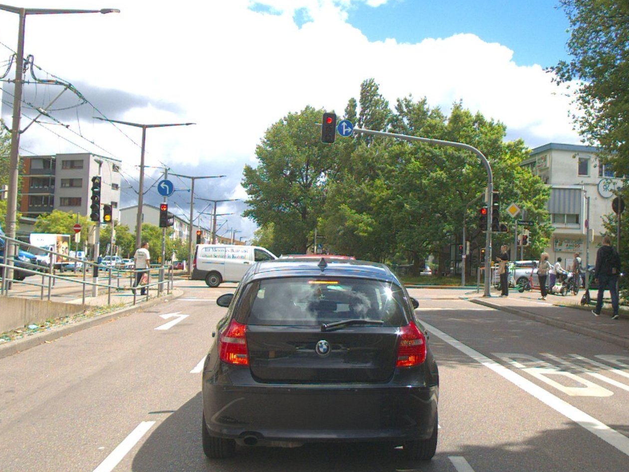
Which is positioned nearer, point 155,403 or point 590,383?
point 155,403

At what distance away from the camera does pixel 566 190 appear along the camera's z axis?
6183cm

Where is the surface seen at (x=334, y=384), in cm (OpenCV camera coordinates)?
(13, 91, 515)

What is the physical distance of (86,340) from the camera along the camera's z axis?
43.8 feet

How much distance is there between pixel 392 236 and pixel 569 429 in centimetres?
6064

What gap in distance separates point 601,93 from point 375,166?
52956mm

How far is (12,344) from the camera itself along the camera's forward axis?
1174 cm

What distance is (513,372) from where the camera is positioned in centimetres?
1047

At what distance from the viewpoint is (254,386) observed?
209 inches

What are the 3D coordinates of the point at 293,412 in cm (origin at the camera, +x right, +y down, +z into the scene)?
(-14, 107, 511)

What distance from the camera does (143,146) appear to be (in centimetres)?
5292

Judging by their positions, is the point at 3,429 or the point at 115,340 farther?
the point at 115,340

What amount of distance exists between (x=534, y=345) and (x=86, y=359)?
295 inches

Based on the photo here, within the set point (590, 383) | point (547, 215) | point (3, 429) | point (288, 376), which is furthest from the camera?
point (547, 215)

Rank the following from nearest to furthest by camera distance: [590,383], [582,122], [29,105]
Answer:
[590,383], [582,122], [29,105]

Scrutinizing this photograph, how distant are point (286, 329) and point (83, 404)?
11.3ft

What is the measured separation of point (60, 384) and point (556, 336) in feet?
32.5

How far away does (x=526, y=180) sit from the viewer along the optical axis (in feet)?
193

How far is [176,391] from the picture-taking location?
341 inches

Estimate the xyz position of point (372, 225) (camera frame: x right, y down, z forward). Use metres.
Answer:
(4.61, -0.79, 64.08)

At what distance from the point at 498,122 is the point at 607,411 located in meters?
55.7

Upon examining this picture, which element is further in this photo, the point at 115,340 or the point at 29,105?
the point at 29,105

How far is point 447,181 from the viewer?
56859mm
